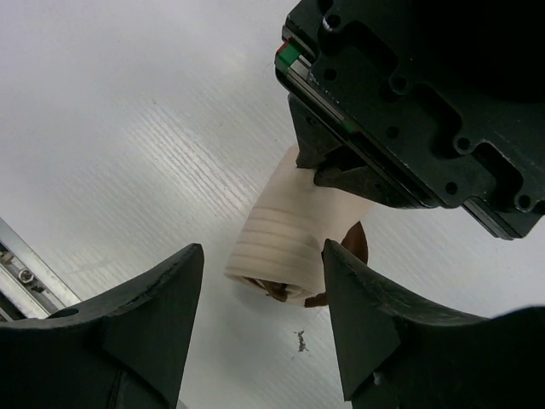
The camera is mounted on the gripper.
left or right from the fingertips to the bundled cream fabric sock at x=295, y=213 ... right
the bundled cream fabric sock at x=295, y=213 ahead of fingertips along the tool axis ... 2.3 centimeters
